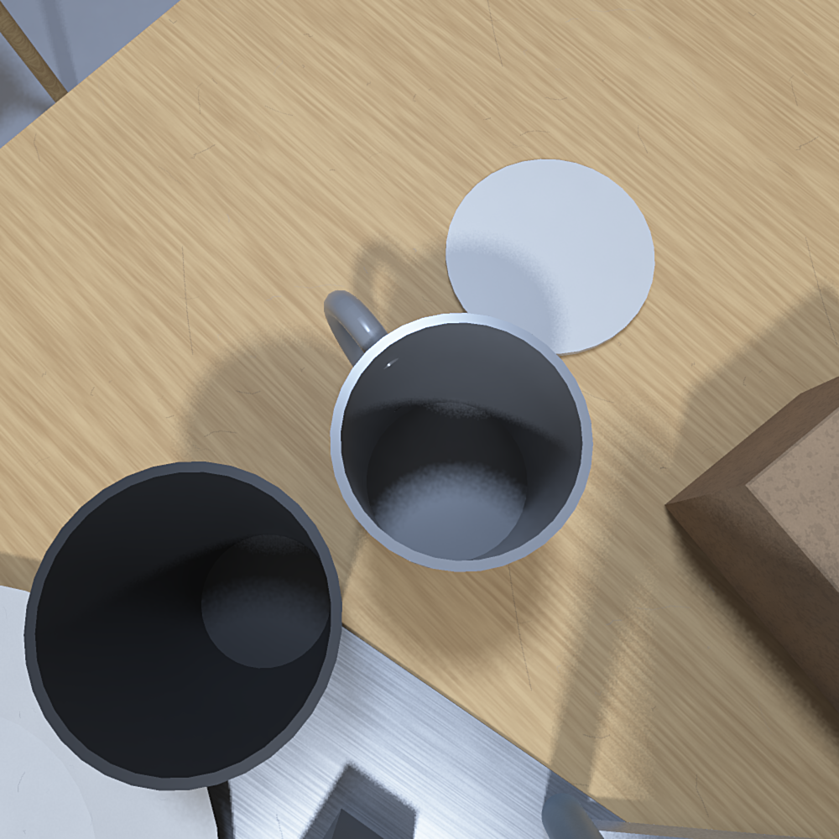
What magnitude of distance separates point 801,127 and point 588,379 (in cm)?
16.9

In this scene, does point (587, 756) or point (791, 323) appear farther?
point (791, 323)

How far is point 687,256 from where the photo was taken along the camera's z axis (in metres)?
0.329

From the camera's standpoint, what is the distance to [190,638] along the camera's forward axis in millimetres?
273

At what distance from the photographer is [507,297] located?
321 mm

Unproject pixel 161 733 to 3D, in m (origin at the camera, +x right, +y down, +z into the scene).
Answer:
(-0.076, 0.092, 0.206)

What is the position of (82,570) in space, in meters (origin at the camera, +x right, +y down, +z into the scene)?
(-0.099, 0.044, 0.206)

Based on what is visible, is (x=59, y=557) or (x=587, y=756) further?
(x=587, y=756)

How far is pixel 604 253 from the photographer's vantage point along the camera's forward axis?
1.066ft

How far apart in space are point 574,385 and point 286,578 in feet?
0.504

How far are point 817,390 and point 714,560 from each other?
82 millimetres

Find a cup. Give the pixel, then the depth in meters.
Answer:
(183,626), 0.271 meters

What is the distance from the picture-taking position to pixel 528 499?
291 mm

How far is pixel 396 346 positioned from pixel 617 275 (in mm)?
154

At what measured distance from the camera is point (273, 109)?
0.345 metres

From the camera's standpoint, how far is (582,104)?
346 mm

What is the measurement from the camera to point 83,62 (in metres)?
1.293

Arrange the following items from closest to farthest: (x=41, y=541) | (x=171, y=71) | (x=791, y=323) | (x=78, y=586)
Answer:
1. (x=78, y=586)
2. (x=41, y=541)
3. (x=791, y=323)
4. (x=171, y=71)
